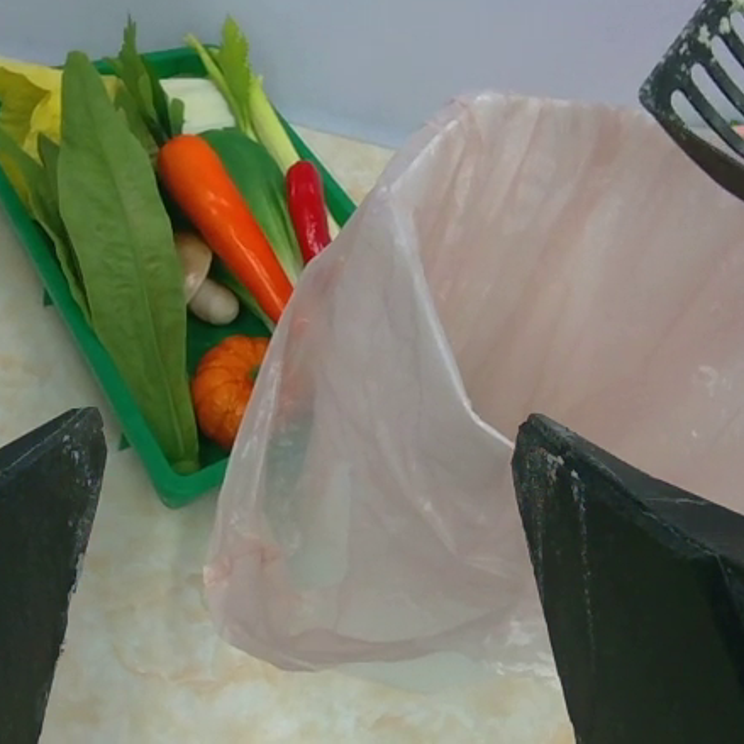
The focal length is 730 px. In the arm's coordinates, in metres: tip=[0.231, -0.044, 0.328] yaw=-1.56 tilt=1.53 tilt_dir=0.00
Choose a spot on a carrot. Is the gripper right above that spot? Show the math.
Carrot: at (197, 180)
Where the gripper would land: (149, 724)
Gap right in the image ≈ -0.019 m (measured in the arm's xy plane; from this camera angle, the point appears right of the landing spot)
Gap up in the image ≈ 0.312 m
Image right, in the arm's axes = (cos(yaw), sin(yaw)) = (cos(-1.56), sin(-1.56)) = (0.011, -1.000)
Image up, in the arm's axes = (-sin(yaw), cos(yaw)) = (1.000, 0.011)
Move = gap right · image right + gap up · image up = -0.019 · (0.011, -1.000) + 0.312 · (1.000, 0.011) = (0.312, 0.022) m
Goal = tip + move = (0.231, -0.044) + (0.312, 0.022) = (0.543, -0.022) m
Distance to move = √(0.312² + 0.022²) = 0.313 m
Lined up (within 0.02 m)? 0.313 ≥ 0.02, so no
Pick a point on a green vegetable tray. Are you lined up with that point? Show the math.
Green vegetable tray: at (172, 485)
Where the gripper would land: (149, 724)
Gap right in the image ≈ -0.008 m (measured in the arm's xy plane; from this camera angle, the point appears right of the landing spot)
Gap up in the image ≈ 0.109 m
Image right, in the arm's axes = (cos(yaw), sin(yaw)) = (cos(-1.56), sin(-1.56)) = (0.011, -1.000)
Image up, in the arm's axes = (-sin(yaw), cos(yaw)) = (1.000, 0.011)
Move = gap right · image right + gap up · image up = -0.008 · (0.011, -1.000) + 0.109 · (1.000, 0.011) = (0.109, 0.009) m
Goal = tip + move = (0.231, -0.044) + (0.109, 0.009) = (0.340, -0.035) m
Distance to move = √(0.109² + 0.009²) = 0.109 m
Lined up (within 0.02 m)? 0.109 ≥ 0.02, so no
